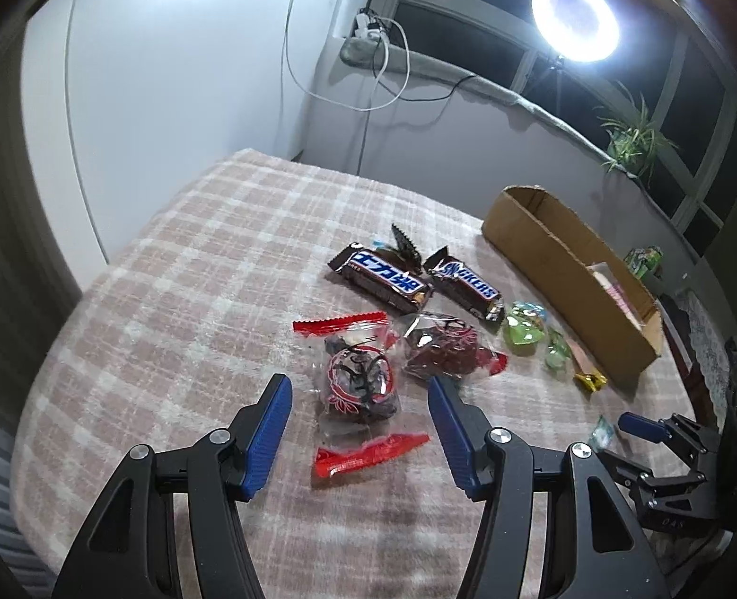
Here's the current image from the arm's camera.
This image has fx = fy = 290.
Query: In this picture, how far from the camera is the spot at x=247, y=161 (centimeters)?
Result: 30.3
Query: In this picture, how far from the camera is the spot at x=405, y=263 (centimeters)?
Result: 22.2
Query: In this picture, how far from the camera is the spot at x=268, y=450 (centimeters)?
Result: 8.1
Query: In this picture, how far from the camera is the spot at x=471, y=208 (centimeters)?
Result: 74.1
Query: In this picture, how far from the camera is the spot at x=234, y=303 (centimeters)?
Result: 17.5
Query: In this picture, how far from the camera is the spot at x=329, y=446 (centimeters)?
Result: 13.4
